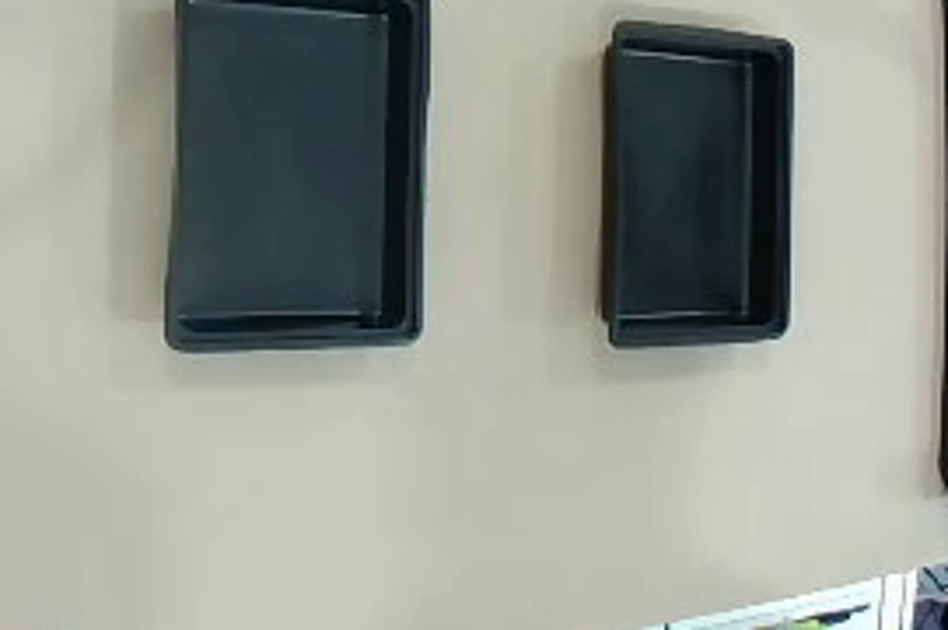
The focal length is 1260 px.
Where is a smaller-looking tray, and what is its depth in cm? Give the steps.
Position in the image: (694, 243)
Edge pixels: (694, 342), (700, 31)
Span in the image = sqrt((700 - 694)^2 + (342 - 31)^2) = 311 px
True span: about 18.8 cm
Distance = focal length * true span / span in the image = 1260 * 18.8 / 311 = 76.2 cm
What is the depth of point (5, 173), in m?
0.595
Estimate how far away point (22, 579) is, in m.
0.615
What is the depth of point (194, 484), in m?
0.651
